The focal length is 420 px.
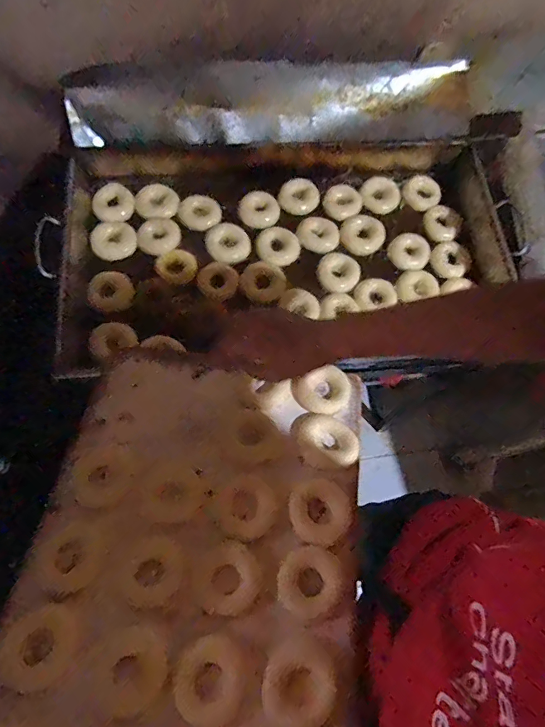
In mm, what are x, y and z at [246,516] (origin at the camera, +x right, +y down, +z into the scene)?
(-35, 204, 562)

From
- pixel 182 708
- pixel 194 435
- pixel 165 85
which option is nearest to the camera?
pixel 182 708

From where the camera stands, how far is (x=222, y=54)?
2.718 feet

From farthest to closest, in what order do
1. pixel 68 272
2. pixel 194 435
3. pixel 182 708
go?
pixel 68 272 → pixel 194 435 → pixel 182 708

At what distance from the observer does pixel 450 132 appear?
913 millimetres

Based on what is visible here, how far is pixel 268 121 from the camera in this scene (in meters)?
0.905

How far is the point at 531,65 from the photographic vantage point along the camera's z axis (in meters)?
0.886

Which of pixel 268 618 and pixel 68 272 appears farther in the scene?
pixel 68 272

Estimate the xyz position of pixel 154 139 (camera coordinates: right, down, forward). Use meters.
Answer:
(-0.258, -0.488, 0.918)

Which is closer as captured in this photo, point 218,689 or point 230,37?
point 218,689

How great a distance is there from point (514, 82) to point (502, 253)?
41.8 cm

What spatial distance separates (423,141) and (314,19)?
330mm

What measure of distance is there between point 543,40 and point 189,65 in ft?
2.335

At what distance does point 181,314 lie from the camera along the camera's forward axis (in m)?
0.830

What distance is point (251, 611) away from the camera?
50.3cm

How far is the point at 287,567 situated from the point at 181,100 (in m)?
0.899

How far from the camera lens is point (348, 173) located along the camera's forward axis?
3.141 ft

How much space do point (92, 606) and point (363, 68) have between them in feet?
3.498

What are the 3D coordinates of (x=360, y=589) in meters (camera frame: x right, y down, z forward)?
(0.107, 0.276, 0.514)

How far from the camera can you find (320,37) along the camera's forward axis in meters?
0.838

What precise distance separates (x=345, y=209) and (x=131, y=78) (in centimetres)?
51.4

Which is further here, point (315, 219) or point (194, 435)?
point (315, 219)

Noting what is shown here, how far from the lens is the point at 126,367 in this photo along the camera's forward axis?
0.694m
